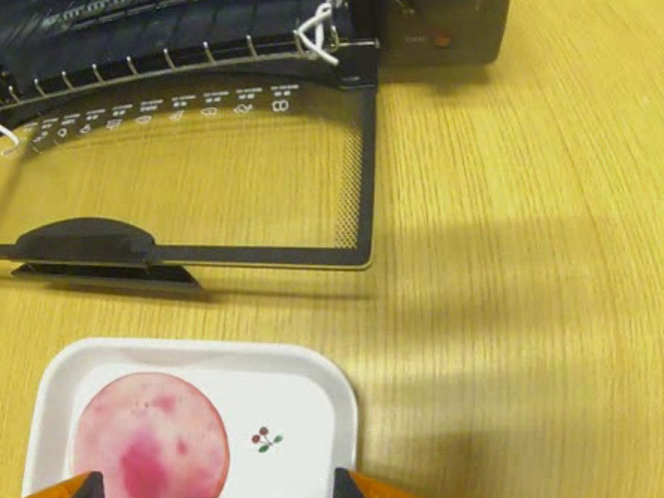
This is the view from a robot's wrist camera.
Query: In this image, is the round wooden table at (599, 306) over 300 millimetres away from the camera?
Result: No
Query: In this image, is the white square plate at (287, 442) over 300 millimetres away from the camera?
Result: No
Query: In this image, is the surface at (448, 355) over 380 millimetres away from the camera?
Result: No
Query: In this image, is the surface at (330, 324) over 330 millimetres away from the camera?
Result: No
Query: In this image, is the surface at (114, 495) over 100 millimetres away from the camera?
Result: Yes
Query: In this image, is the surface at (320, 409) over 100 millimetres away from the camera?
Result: Yes
